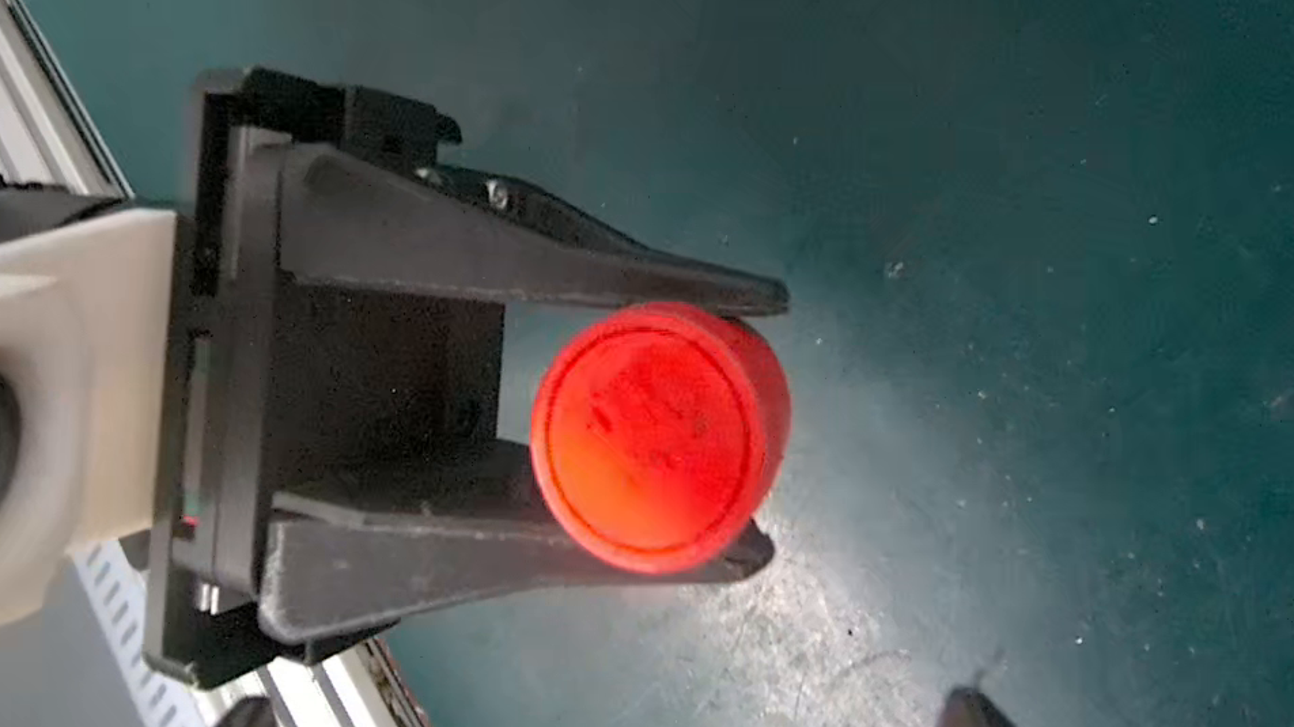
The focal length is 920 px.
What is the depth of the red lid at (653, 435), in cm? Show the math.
Real span ≈ 3.4 cm
Edges: (537, 394), (774, 478)
Span in the image = √((774 - 537)² + (478 - 394)²) = 251 px
Depth = focal length × real span / span in the image = 920 × 3.4 / 251 = 12.5 cm
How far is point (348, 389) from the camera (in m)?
0.170
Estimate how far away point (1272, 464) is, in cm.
24.4
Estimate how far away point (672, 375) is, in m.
0.127
